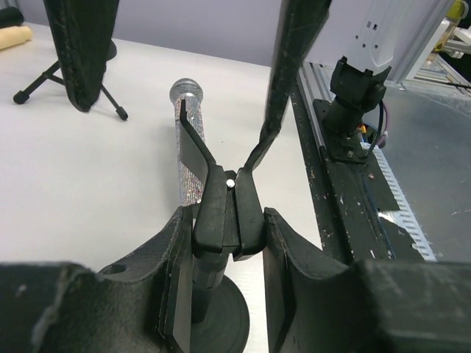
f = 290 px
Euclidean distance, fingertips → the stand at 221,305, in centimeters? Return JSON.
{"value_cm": 19.0}
